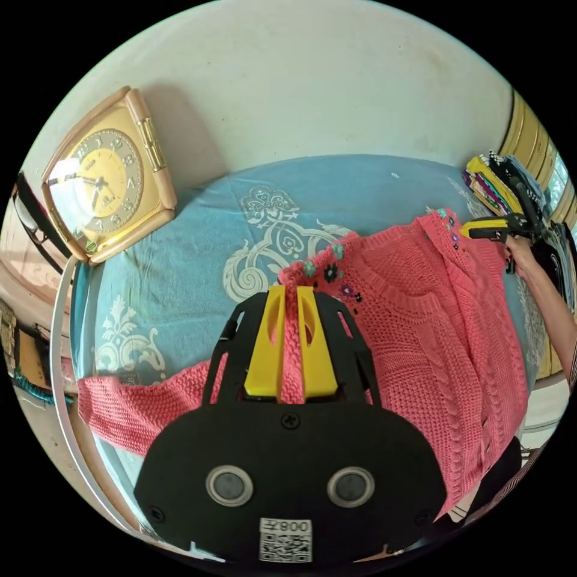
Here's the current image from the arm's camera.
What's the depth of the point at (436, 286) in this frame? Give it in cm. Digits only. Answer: 20.0
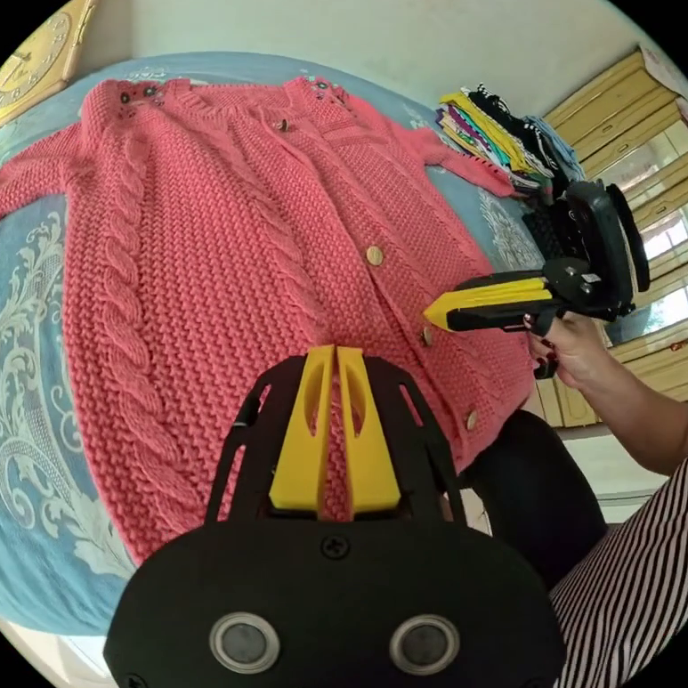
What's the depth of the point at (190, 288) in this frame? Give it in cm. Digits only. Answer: 15.0
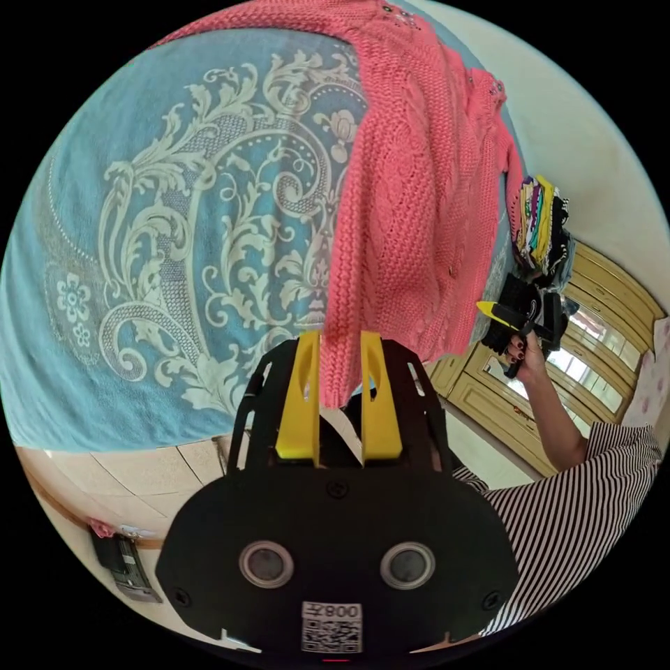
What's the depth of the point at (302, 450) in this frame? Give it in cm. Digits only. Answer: 6.3
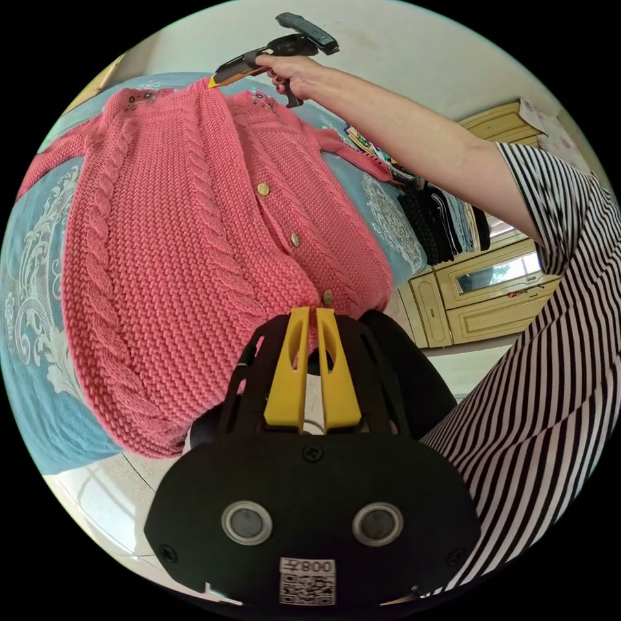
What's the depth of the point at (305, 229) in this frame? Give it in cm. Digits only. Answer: 24.5
